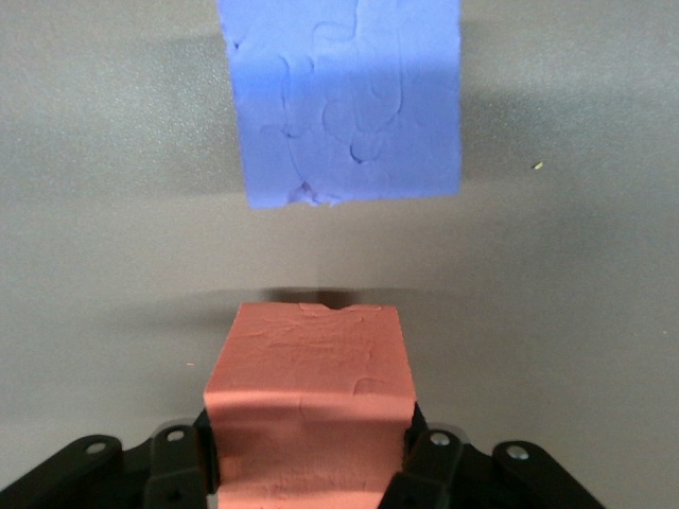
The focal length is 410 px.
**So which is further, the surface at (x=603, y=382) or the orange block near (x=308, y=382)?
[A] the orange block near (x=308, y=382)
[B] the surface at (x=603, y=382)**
[B]

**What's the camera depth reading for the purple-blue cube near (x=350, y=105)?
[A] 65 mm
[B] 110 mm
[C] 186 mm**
[B]

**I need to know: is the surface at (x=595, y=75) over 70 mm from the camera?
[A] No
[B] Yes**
[B]

